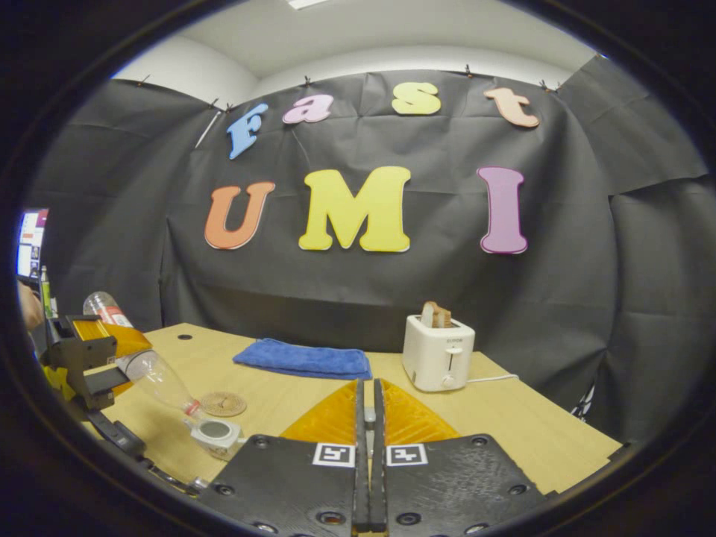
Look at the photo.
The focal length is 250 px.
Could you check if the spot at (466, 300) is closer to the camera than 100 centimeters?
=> yes
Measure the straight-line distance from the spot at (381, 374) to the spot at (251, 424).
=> 34.4 centimeters or so.
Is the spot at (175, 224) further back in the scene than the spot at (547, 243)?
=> yes
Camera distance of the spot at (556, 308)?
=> Roughly 49.4 centimeters.
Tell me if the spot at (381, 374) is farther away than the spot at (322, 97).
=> no
